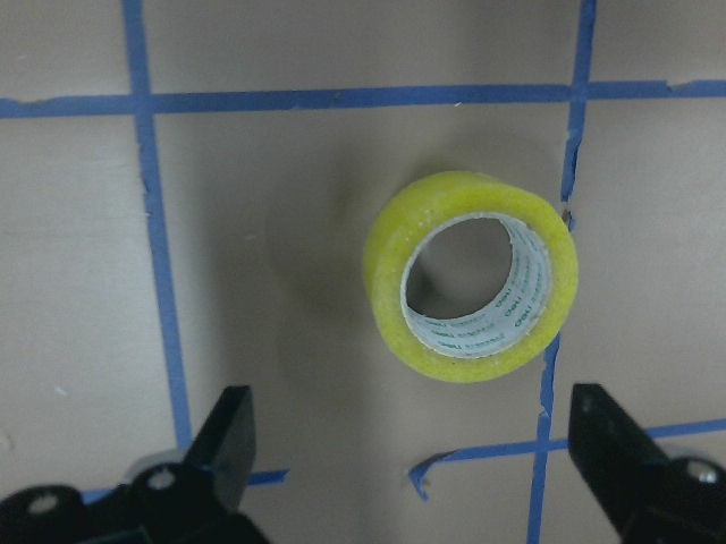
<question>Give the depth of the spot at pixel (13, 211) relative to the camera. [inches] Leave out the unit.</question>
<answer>11.0</answer>
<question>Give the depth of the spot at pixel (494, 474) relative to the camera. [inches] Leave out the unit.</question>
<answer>14.9</answer>
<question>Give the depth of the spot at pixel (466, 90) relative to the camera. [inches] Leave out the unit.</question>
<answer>11.5</answer>
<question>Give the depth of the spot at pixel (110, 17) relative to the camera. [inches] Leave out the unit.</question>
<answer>10.2</answer>
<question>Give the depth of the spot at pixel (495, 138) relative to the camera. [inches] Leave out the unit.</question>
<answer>11.9</answer>
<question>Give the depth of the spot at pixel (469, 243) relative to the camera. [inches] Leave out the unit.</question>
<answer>12.6</answer>
